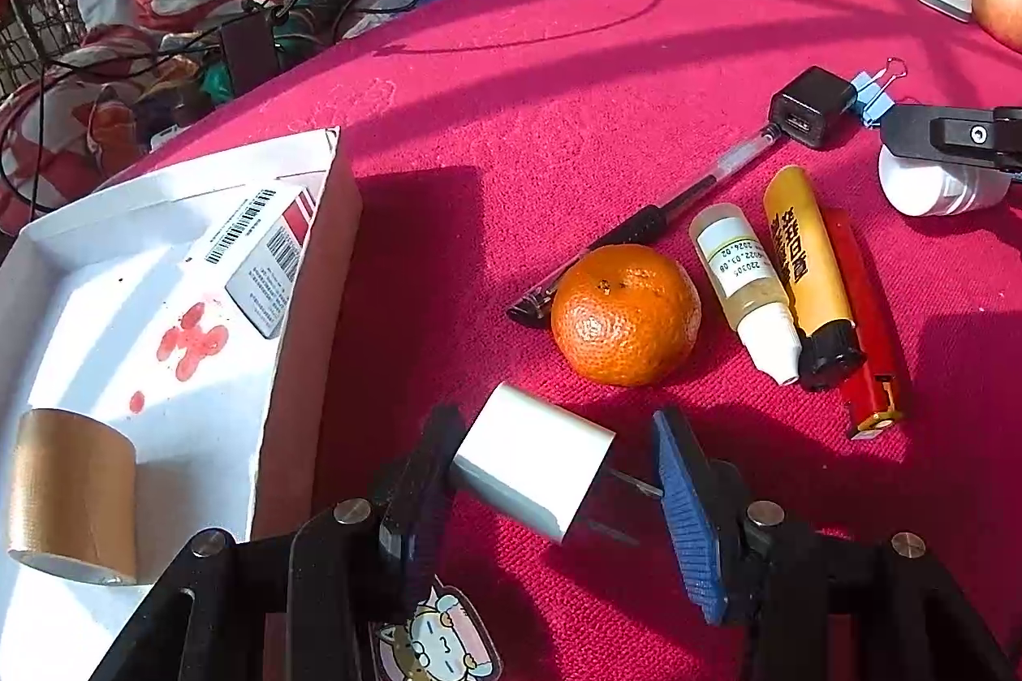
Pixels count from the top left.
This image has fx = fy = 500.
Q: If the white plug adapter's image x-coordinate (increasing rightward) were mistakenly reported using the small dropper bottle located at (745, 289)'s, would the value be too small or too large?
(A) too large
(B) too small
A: A
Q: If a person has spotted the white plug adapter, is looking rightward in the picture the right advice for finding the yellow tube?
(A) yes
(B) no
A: A
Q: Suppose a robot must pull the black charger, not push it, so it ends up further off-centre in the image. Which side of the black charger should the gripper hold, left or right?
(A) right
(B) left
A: A
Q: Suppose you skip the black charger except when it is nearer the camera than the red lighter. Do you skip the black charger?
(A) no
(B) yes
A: B
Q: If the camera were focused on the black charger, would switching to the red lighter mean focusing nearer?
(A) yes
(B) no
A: A
